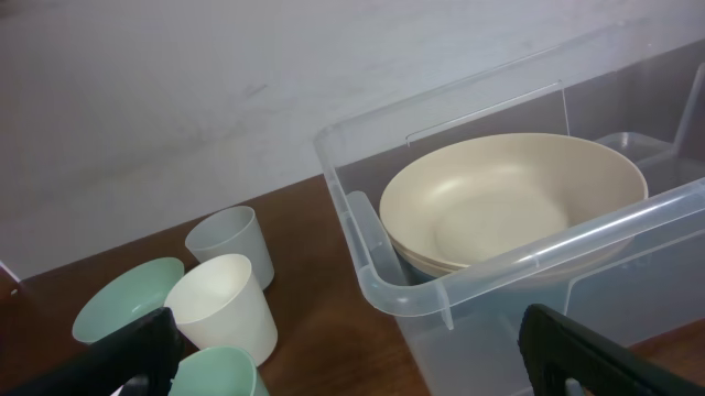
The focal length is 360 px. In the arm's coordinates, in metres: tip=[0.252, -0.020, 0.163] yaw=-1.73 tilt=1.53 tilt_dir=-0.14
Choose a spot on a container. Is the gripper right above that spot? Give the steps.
Container: at (635, 296)
Going straight down, the gripper lands: below the picture
Offset right in the picture ~ 0.134 m
Offset up in the picture ~ 0.084 m
Picture right, in the arm's axes = (cos(yaw), sin(yaw)) = (cos(-1.73), sin(-1.73)) = (-0.159, -0.987)
Picture up, in the arm's axes = (-sin(yaw), cos(yaw)) = (0.987, -0.159)
Move = offset right * picture right + offset up * picture up = 0.134 * (-0.159, -0.987) + 0.084 * (0.987, -0.159) = (0.062, -0.146) m
New position = tip + move = (0.252, -0.020) + (0.062, -0.146) = (0.314, -0.166) m
Length of the move = sqrt(0.062**2 + (-0.146)**2) = 0.159 m
Lined up (within 0.02 m)? 0.159 >= 0.02, so no
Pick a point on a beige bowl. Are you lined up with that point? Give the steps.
Beige bowl: at (502, 188)
Going straight down, the gripper lands: below the picture
Offset right in the picture ~ 0.121 m
Offset up in the picture ~ 0.267 m
Picture right, in the arm's axes = (cos(yaw), sin(yaw)) = (cos(-1.73), sin(-1.73)) = (-0.159, -0.987)
Picture up, in the arm's axes = (-sin(yaw), cos(yaw)) = (0.987, -0.159)
Move = offset right * picture right + offset up * picture up = 0.121 * (-0.159, -0.987) + 0.267 * (0.987, -0.159) = (0.244, -0.162) m
New position = tip + move = (0.252, -0.020) + (0.244, -0.162) = (0.496, -0.182) m
Length of the move = sqrt(0.244**2 + (-0.162)**2) = 0.293 m
Lined up (within 0.02 m)? 0.293 >= 0.02, so no
